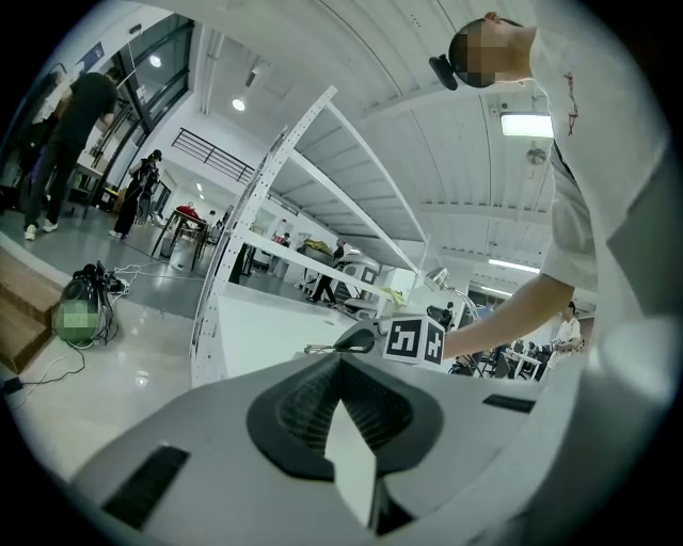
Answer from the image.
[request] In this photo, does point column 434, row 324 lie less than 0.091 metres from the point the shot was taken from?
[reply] no
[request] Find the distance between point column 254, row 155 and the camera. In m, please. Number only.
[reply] 4.638
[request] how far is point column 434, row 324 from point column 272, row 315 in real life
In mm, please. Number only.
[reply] 562
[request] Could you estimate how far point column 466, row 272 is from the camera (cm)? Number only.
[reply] 424.3
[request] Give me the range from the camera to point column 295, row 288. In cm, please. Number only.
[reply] 449.1
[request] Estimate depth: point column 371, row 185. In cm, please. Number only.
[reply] 127.8
